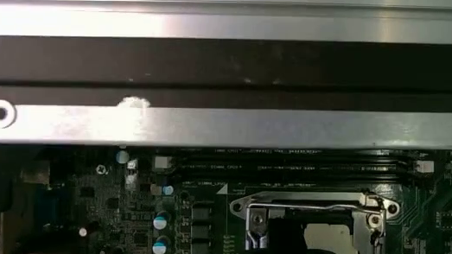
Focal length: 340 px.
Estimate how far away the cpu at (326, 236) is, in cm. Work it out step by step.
Real size ≈ 3.4 cm
Endpoints: (307, 226), (357, 252)
Size in the image = √((357 - 307)² + (252 - 226)²) = 56 px
Depth = focal length · real size / size in the image = 340 · 3.4 / 56 = 20.6 cm
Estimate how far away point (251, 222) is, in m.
0.204
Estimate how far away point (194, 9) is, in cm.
22.8
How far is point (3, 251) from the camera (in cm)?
17.1
